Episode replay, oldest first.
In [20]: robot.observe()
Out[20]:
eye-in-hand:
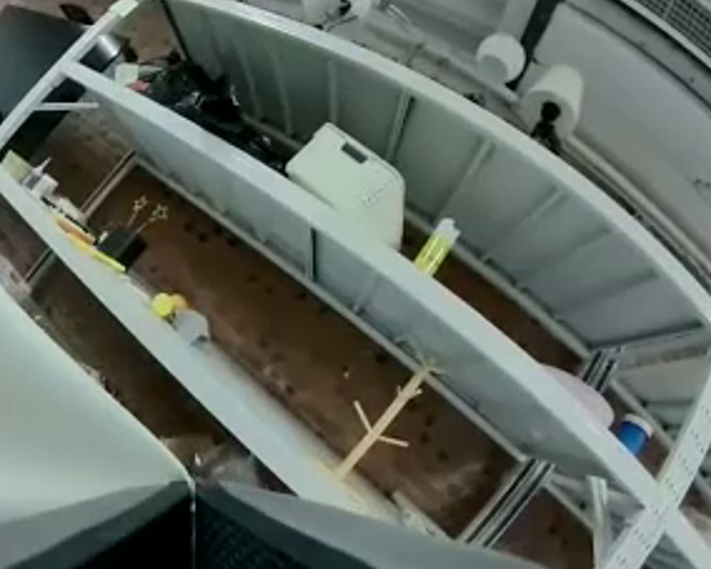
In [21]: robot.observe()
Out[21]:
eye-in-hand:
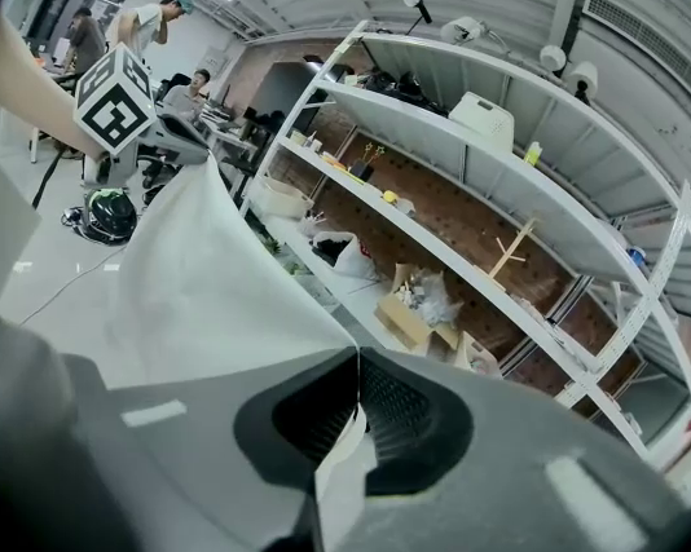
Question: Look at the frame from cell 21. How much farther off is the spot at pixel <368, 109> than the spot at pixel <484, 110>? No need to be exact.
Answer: 1 foot

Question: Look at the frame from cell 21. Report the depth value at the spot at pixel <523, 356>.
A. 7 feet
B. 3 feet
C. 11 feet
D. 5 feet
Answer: B. 3 feet

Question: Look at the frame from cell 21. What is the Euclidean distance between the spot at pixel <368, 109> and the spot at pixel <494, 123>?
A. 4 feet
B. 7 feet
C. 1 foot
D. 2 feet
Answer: D. 2 feet

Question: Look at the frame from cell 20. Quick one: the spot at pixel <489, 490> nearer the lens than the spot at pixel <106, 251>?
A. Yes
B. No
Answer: B. No

